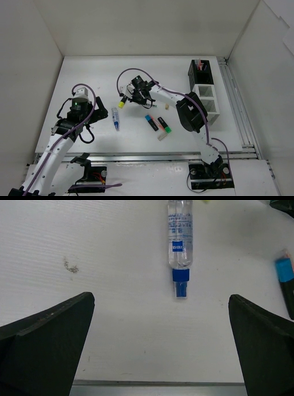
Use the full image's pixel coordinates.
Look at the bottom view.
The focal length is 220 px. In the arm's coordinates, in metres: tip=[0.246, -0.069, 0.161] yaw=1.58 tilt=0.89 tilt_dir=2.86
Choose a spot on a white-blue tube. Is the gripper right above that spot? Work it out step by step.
White-blue tube: pixel (179, 243)
Going straight down, the gripper lands at: (125, 280)
Error right in the picture ~ 0.062 m
Error up in the picture ~ 0.047 m
Picture right, in the arm's axes = (cos(yaw), sin(yaw)) = (cos(1.58), sin(1.58)) = (-0.009, 1.000)
Picture up, in the arm's axes = (-sin(yaw), cos(yaw)) = (-1.000, -0.009)
Move = error right * picture right + error up * picture up = 0.062 * (-0.009, 1.000) + 0.047 * (-1.000, -0.009) = (-0.048, 0.062) m
Target = tip + move = (0.246, -0.069) + (-0.048, 0.062) = (0.198, -0.007) m
Distance to move = sqrt((-0.048)**2 + 0.062**2) = 0.078 m
Lined up (within 0.02 m)? 0.078 >= 0.02, so no
